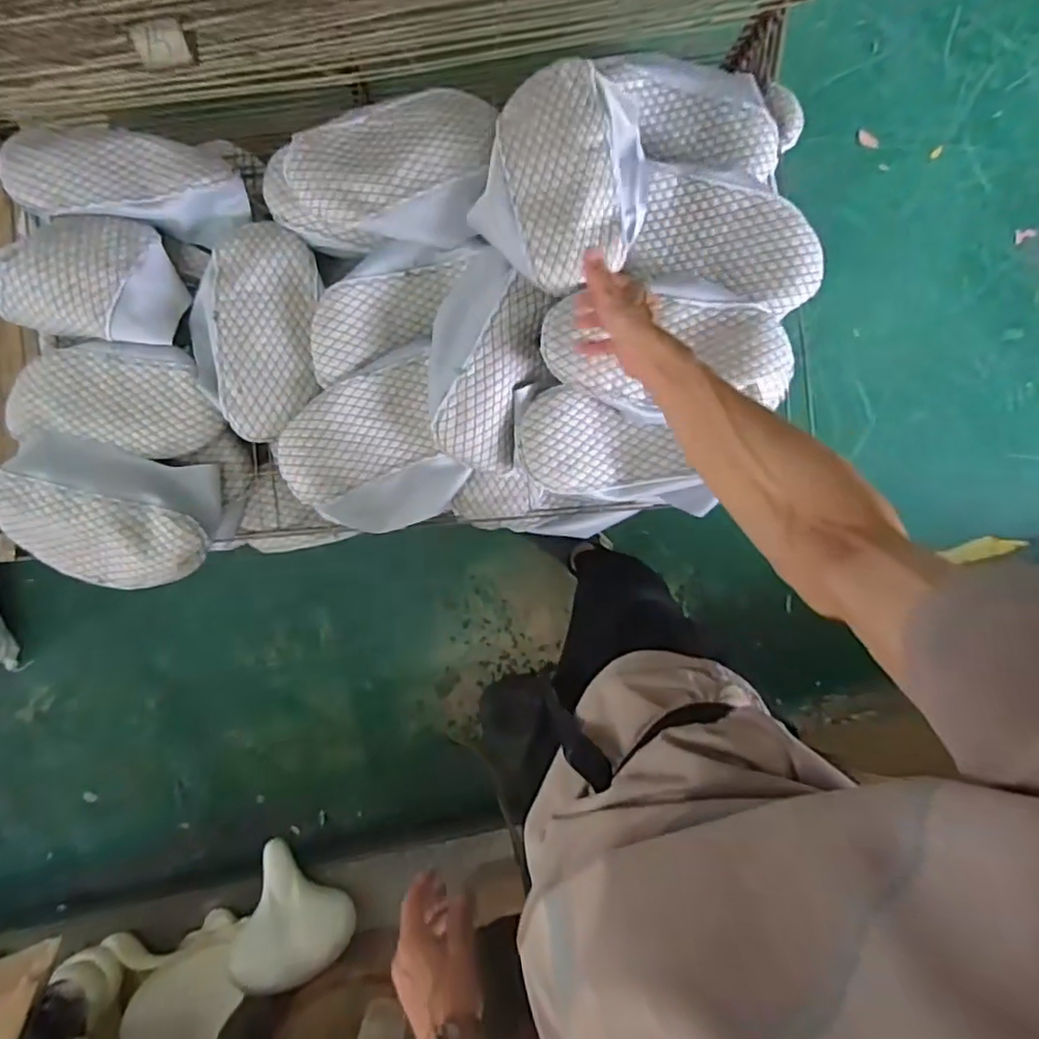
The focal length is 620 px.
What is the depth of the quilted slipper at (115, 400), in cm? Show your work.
Opposite edges: (5, 407), (225, 421)
Physical size across the line of sight ~ 31.6 cm
Size in the image = sqrt((225 - 5)**2 + (421 - 407)**2) = 220 px
Distance from the camera = focal length * physical size / size in the image = 620 * 31.6 / 220 = 89.1 cm
